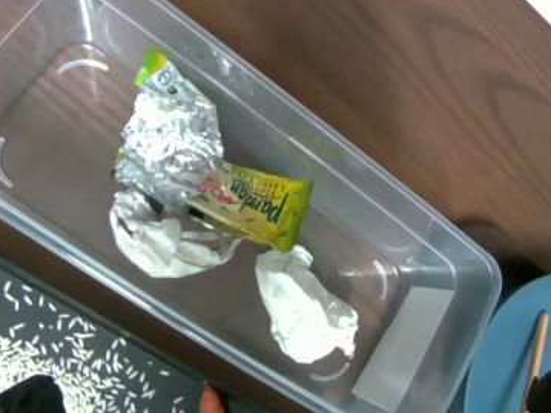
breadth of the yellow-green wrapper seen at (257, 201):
6.8 centimetres
